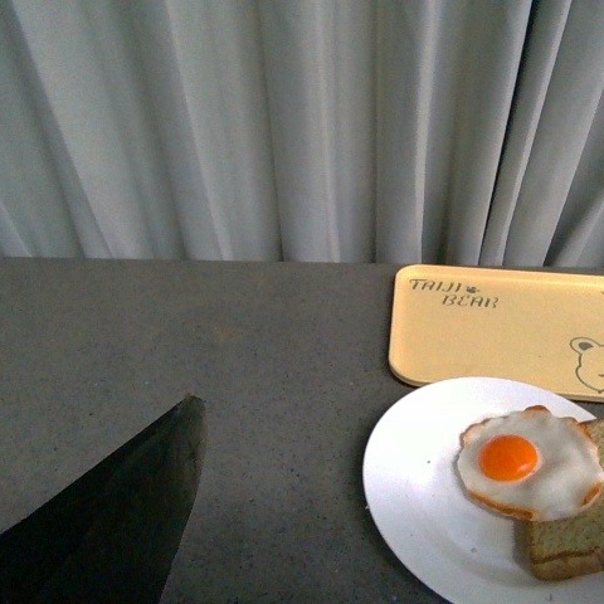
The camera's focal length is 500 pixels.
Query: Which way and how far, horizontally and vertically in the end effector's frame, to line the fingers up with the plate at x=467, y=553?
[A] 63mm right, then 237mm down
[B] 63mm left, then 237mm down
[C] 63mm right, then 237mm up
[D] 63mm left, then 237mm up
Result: A
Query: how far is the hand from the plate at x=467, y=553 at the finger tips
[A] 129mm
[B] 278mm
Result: B
